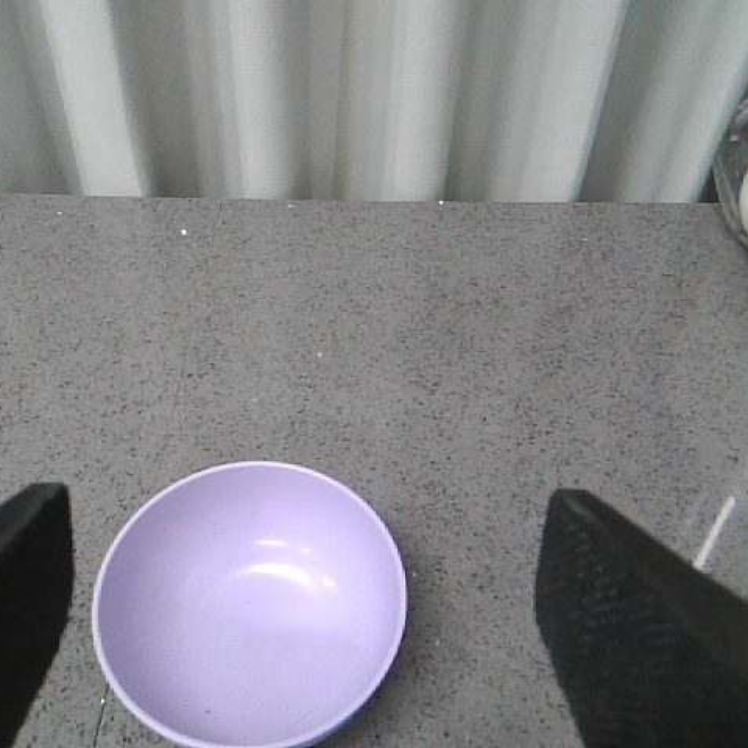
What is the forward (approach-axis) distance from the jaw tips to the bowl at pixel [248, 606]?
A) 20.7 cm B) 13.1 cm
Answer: A) 20.7 cm
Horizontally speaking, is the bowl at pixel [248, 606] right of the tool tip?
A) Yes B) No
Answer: B) No
